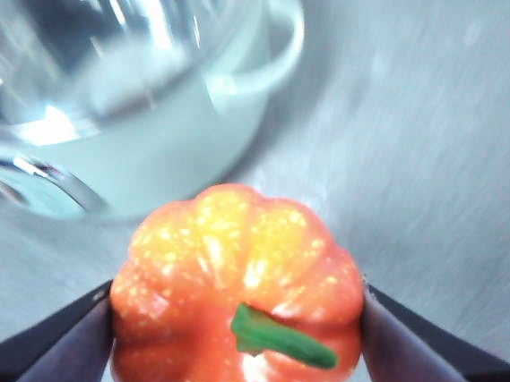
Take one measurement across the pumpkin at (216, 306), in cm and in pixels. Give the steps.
Physical size ~ 7.4 cm
Endpoints: (112, 306), (362, 306)
Apparent size = 362 - 112 = 250 px
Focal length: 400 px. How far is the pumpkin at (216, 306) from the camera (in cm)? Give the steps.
Depth = focal length * physical size / apparent size = 400 * 7.4 / 250 = 11.8 cm
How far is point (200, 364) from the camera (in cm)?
11.3
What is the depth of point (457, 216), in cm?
31.0
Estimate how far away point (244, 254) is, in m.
0.115
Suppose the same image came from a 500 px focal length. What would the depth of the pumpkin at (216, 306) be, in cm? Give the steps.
Depth = focal length * physical size / apparent size = 500 * 7.4 / 250 = 14.8 cm
